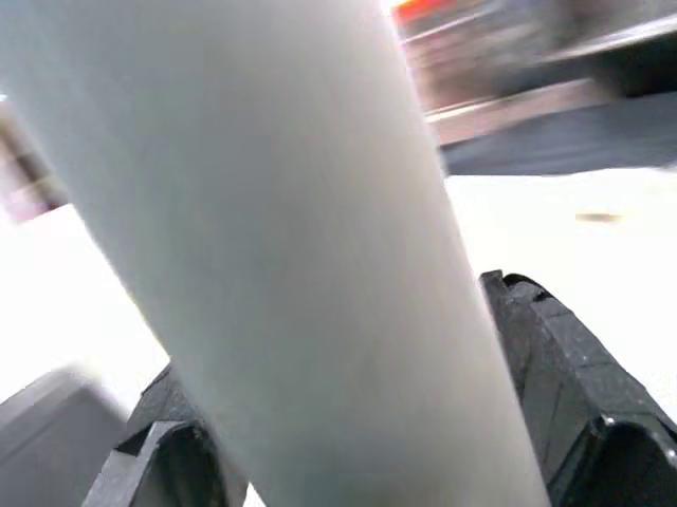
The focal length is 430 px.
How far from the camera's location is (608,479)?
5.9 cm

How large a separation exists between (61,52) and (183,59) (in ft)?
0.04

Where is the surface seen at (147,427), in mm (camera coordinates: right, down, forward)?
(-28, 26, 62)

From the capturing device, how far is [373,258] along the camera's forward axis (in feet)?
0.17

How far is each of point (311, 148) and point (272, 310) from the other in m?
0.02

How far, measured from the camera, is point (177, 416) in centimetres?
6.2

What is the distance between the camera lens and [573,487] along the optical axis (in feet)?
0.20

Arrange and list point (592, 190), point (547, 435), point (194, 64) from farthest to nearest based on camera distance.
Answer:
1. point (592, 190)
2. point (547, 435)
3. point (194, 64)

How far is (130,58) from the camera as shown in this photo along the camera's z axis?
0.04 meters

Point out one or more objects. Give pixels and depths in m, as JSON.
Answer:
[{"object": "leg", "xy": [287, 243], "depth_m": 0.049}]

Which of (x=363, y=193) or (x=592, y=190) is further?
(x=592, y=190)

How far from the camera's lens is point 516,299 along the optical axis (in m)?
0.08

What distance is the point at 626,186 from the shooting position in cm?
28.7

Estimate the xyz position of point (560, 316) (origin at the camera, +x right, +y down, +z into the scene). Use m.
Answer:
(0.036, 0.011, 0.071)

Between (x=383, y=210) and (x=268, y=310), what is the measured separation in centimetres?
1.8

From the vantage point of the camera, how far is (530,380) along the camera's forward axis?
2.77 inches

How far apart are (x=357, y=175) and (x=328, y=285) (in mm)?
13

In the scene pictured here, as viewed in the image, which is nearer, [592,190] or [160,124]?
[160,124]
